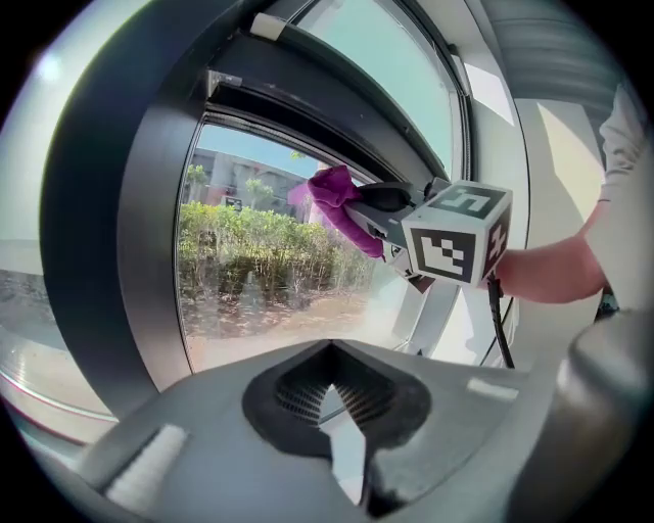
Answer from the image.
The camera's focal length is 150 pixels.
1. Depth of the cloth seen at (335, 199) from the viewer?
around 7.8 inches
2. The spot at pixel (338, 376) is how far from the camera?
around 3.7 inches
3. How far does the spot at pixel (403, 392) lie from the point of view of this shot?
around 1.9 inches
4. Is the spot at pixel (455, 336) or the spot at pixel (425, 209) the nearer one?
the spot at pixel (425, 209)
